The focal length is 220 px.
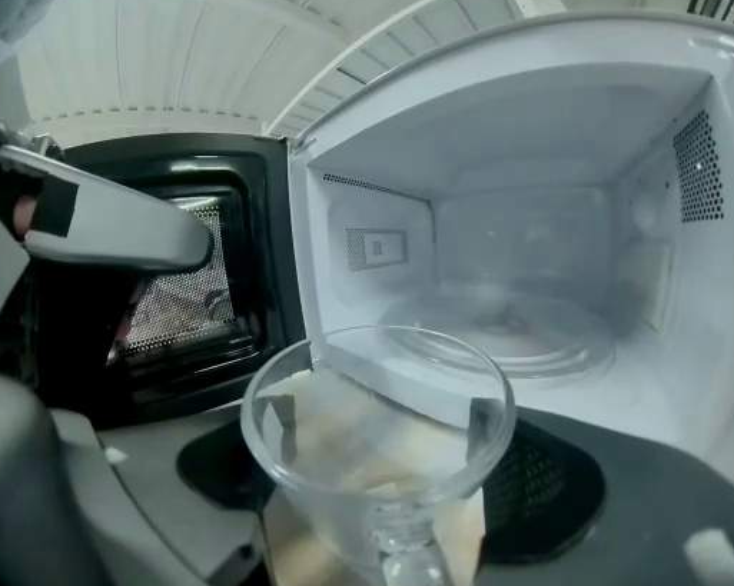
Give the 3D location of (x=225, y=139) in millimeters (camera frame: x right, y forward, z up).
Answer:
(-118, 140, 125)

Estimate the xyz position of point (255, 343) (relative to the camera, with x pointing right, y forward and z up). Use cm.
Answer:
(-10.4, 18.8, -4.6)

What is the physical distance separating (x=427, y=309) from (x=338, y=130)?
0.225 meters

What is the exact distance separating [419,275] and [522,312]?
17.8cm

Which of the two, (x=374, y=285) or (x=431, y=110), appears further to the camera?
(x=374, y=285)

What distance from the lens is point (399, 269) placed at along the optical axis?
34.1cm

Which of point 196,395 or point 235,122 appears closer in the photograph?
point 196,395

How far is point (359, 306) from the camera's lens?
0.259 metres

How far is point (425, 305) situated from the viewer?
298 millimetres

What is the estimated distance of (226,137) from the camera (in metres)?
0.141

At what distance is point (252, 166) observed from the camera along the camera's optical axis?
0.521ft

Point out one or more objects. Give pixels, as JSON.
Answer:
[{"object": "clear glass cup", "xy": [378, 472]}]

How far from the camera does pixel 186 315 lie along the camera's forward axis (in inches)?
6.34

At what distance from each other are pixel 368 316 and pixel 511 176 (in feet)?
0.916

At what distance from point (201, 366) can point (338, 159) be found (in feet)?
0.718

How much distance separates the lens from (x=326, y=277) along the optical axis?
0.689 ft

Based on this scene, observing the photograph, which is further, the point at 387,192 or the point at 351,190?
the point at 387,192

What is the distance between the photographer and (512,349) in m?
0.155
